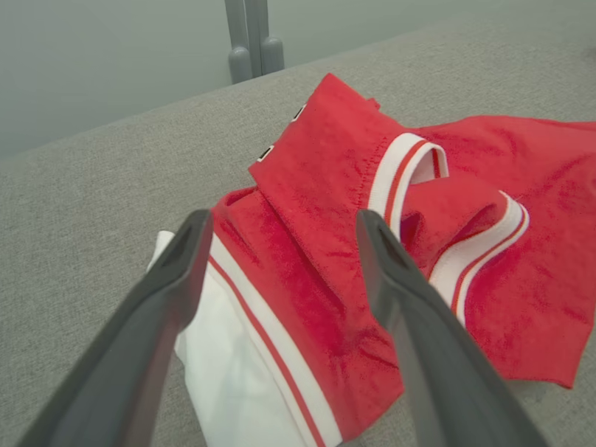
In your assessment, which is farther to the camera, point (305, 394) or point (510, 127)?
point (510, 127)

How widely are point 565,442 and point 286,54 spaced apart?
2.212 feet

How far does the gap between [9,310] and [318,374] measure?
0.195m

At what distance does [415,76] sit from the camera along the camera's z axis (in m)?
0.360

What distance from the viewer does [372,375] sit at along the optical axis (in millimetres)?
189

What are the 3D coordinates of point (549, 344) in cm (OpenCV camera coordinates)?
(12.5, 6.0, 18.8)

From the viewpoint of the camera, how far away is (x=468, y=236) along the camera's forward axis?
0.203 metres

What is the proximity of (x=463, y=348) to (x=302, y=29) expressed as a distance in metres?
0.702

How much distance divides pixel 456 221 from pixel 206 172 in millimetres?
185

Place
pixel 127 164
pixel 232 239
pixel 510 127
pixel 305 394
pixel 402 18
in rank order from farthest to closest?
1. pixel 402 18
2. pixel 127 164
3. pixel 510 127
4. pixel 232 239
5. pixel 305 394

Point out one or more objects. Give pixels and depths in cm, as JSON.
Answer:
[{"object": "plain white panel", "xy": [237, 391], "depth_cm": 18.2}]

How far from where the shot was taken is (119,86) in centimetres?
56.0

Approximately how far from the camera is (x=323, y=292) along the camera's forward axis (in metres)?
0.195

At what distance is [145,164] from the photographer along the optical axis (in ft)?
0.949

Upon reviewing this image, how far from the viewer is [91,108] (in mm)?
562

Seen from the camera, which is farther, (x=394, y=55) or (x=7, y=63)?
(x=7, y=63)

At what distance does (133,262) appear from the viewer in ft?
0.766

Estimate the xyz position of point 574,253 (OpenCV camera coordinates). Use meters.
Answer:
(0.153, 0.016, 0.208)
